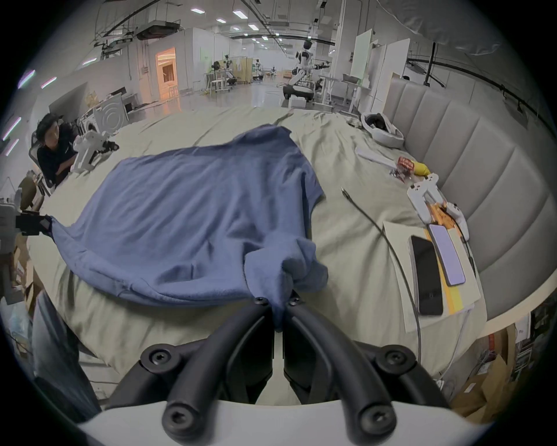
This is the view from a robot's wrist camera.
Tell me how far it is between the surface at (234, 92) and the surface at (209, 118). In meters, please. Answer in a sentence.
The surface at (209, 118) lies at a distance from the surface at (234, 92) of about 4.717 metres.
Need depth of the surface at (209, 118) from the camera. In meters, please. Answer in a sentence.
The camera is separated from the surface at (209, 118) by 0.623 metres.
How far away from the viewer does the surface at (218, 153) sit, in meters? Answer in a sentence.
The distance between the lens and the surface at (218, 153) is 0.390 metres.
